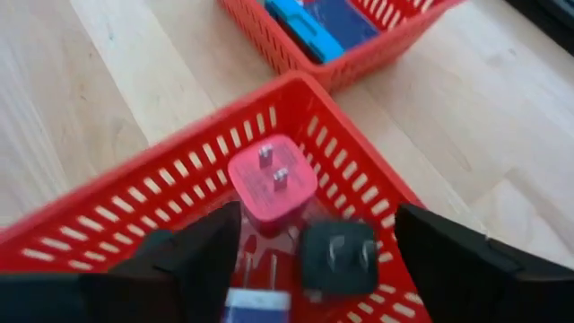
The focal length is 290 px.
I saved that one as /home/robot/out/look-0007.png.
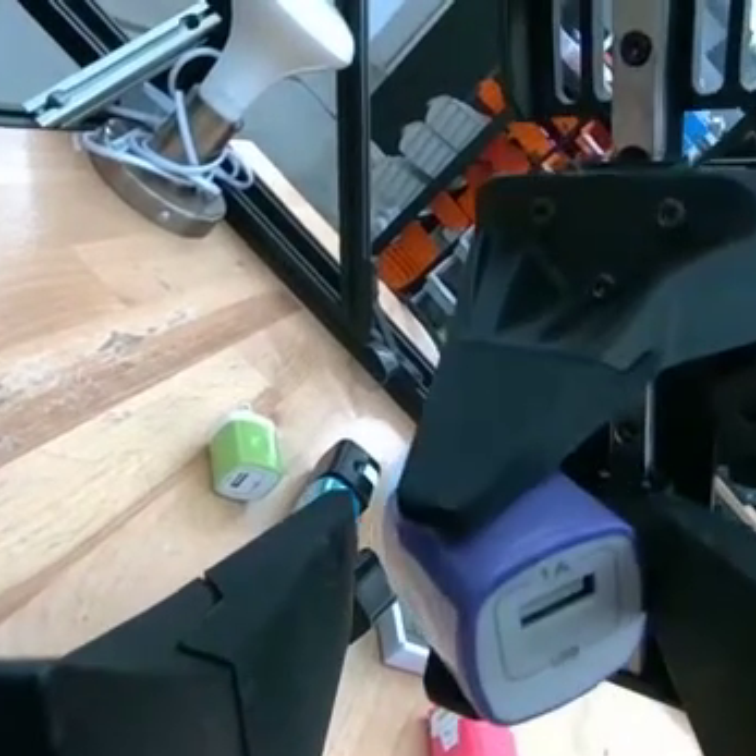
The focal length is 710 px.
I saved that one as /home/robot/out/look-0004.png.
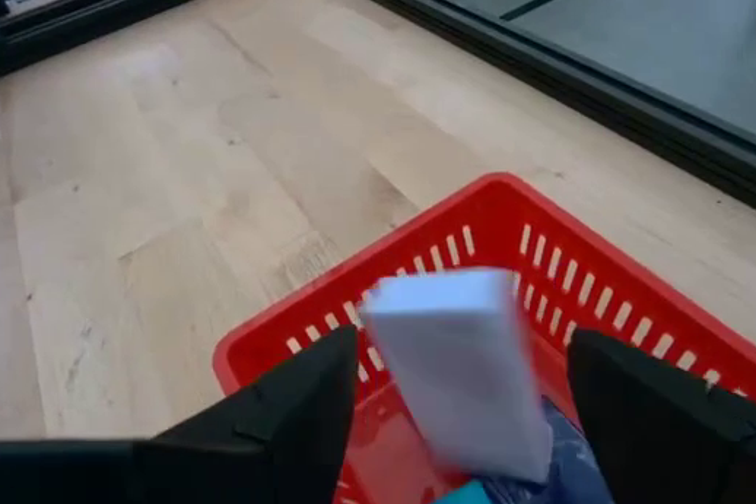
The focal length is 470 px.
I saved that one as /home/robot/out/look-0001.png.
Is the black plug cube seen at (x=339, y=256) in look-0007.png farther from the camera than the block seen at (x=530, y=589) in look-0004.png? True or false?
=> true
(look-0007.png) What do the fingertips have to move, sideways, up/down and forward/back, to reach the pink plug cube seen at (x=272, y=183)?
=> left by 0.7 in, then up by 0.1 in, then forward by 0.8 in
